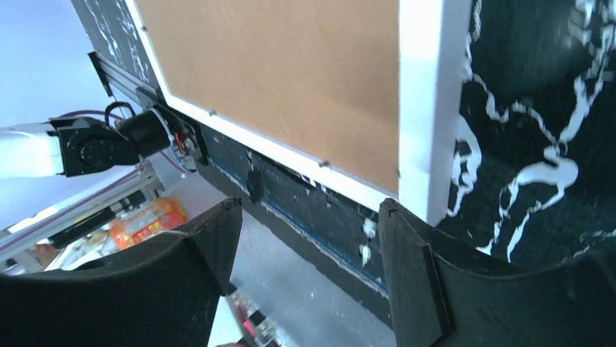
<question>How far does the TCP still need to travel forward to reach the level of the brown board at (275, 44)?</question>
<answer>11 centimeters</answer>
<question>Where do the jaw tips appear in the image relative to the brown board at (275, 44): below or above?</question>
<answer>below</answer>
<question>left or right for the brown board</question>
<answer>left</answer>
